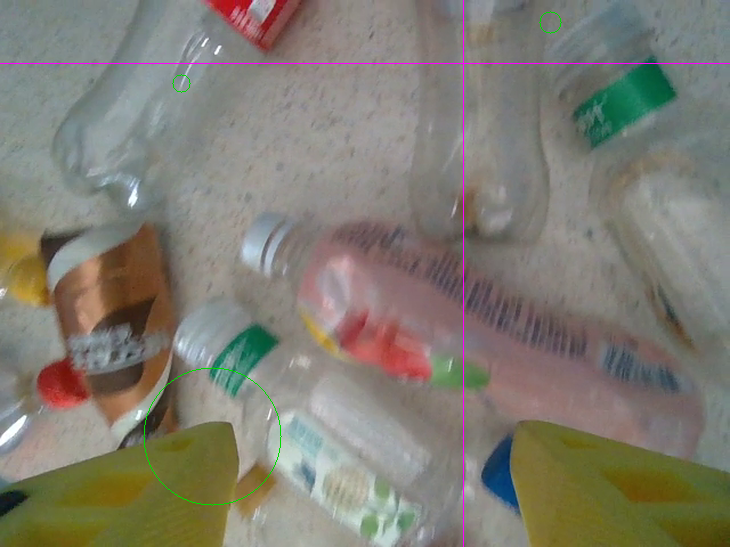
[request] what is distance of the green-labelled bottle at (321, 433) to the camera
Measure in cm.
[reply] 20.4cm
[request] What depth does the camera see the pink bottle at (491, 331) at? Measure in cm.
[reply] 17.9cm
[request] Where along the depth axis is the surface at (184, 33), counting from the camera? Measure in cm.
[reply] 21.3cm
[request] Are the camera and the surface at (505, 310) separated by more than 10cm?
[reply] yes
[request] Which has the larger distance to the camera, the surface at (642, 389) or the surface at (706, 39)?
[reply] the surface at (706, 39)
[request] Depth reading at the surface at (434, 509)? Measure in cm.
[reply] 19.7cm
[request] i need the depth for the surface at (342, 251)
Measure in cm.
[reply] 18.9cm
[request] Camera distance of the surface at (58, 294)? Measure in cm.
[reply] 23.2cm
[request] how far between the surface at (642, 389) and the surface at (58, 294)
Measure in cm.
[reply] 27.6cm
